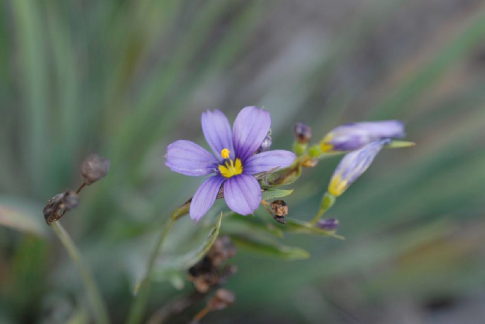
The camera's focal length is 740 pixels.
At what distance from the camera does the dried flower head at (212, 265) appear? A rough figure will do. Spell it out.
fourteen centimetres
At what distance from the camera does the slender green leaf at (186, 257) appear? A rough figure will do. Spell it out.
fourteen centimetres
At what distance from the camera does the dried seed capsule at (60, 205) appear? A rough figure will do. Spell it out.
twelve centimetres
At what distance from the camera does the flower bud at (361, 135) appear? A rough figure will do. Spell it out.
thirteen centimetres
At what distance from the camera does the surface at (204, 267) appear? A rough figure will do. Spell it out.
fourteen centimetres
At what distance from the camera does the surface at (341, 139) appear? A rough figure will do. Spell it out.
thirteen centimetres
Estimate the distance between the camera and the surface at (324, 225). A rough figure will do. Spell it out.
thirteen centimetres
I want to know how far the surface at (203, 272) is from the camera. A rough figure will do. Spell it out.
fourteen centimetres
